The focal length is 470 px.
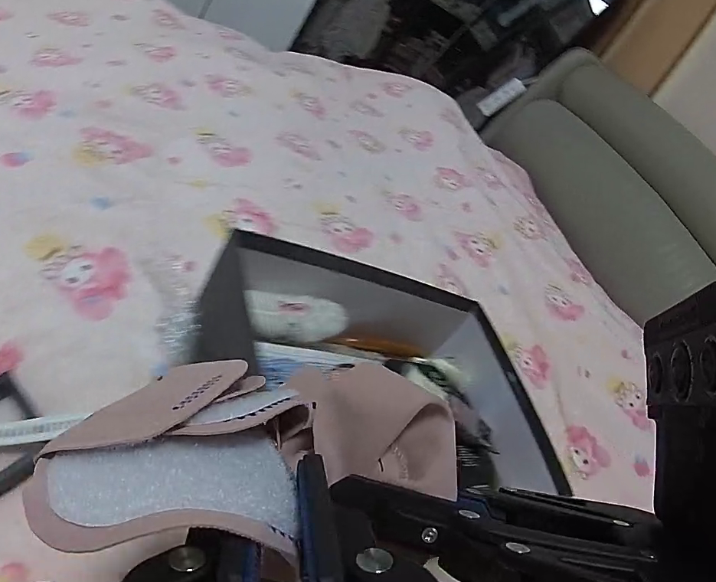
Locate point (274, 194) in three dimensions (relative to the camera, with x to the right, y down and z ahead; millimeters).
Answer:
(-103, -124, 587)

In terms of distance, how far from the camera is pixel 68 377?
0.275 meters

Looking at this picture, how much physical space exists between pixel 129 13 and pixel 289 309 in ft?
2.710

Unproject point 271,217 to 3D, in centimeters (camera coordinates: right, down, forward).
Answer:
(-10.0, -8.8, 54.8)

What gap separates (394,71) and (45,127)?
1.784 meters

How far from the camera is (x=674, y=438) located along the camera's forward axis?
125 mm

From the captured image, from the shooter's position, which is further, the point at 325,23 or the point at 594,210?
the point at 325,23

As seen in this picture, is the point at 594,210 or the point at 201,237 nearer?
the point at 201,237

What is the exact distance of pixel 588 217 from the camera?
3.543 ft

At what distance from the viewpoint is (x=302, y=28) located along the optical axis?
1729 millimetres

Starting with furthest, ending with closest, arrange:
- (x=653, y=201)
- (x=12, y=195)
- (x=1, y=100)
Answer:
(x=653, y=201), (x=1, y=100), (x=12, y=195)

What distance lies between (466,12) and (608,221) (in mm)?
1279

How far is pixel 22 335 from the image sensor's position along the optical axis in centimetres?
27.1

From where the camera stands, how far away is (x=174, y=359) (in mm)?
335

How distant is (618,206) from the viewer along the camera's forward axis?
1.043 m

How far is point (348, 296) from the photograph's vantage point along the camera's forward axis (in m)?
0.422

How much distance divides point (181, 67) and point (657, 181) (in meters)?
1.114

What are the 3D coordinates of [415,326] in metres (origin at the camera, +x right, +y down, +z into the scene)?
(0.060, 0.036, 0.486)

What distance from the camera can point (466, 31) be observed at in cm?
184.1

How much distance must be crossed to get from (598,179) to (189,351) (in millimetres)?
1149

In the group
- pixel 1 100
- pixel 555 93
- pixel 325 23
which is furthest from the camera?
pixel 325 23

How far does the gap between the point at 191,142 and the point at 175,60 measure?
0.290 metres

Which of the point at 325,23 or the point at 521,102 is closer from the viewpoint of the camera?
the point at 521,102
